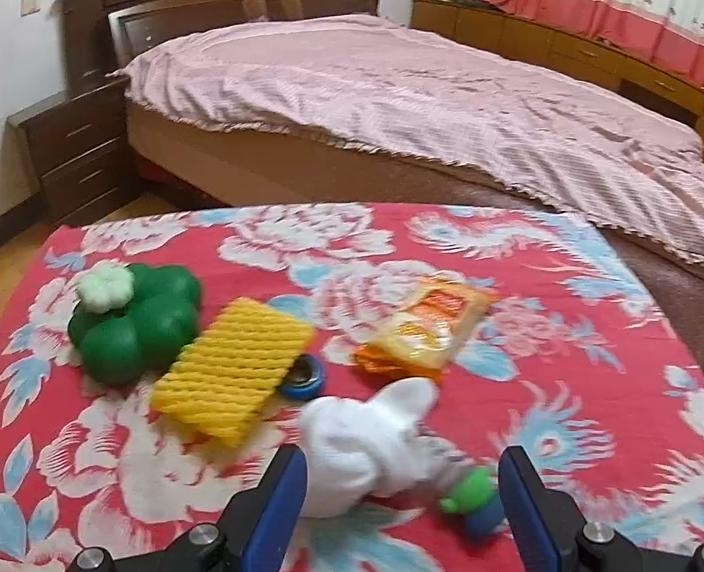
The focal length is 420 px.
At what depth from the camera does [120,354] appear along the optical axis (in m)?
0.203

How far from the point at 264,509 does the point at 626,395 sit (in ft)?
0.785

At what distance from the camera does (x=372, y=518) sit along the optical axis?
0.163m

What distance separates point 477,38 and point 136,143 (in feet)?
8.155

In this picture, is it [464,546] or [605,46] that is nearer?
[464,546]

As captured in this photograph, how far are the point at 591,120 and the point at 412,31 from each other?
144.2cm

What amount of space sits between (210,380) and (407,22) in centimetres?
347.2

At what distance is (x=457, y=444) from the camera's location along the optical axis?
0.633 feet

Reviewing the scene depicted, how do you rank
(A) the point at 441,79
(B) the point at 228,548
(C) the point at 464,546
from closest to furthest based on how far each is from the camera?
1. (B) the point at 228,548
2. (C) the point at 464,546
3. (A) the point at 441,79

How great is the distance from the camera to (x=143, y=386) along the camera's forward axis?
21.2cm

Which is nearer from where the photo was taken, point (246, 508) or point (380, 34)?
point (246, 508)

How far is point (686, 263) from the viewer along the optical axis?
51.6 cm

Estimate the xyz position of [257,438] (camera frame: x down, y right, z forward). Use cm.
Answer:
(7.4, -4.9, 19.3)

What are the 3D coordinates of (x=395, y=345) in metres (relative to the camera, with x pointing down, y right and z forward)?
(0.032, 0.023, 0.217)

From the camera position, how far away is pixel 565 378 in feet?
0.746

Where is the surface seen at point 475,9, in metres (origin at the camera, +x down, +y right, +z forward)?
(-2.119, 0.814, 2.505)

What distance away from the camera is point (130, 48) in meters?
1.318

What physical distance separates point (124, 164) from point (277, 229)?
1.392m

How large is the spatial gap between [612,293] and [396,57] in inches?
58.18

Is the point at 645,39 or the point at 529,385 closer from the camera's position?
the point at 529,385

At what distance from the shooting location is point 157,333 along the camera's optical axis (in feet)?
0.704

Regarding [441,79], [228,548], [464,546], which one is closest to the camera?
[228,548]

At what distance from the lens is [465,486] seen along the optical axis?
0.515ft
